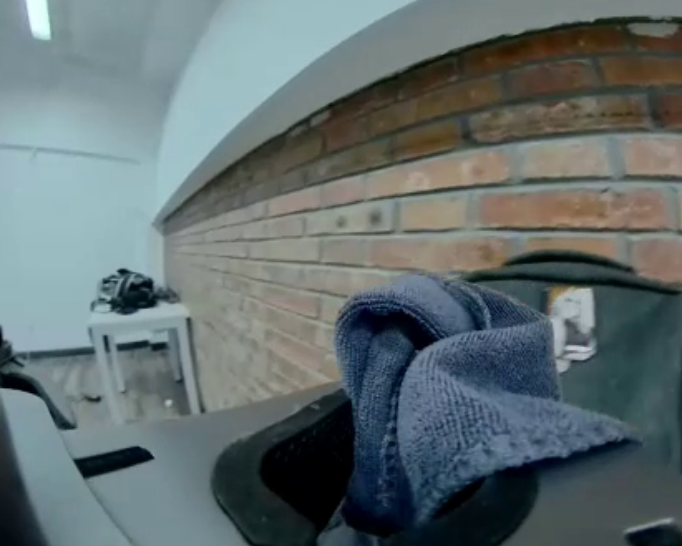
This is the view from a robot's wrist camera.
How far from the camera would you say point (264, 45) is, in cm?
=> Approx. 42.4 cm
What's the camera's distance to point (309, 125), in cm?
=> Approx. 54.3 cm
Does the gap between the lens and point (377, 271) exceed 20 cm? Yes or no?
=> Yes
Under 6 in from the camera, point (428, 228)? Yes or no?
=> No
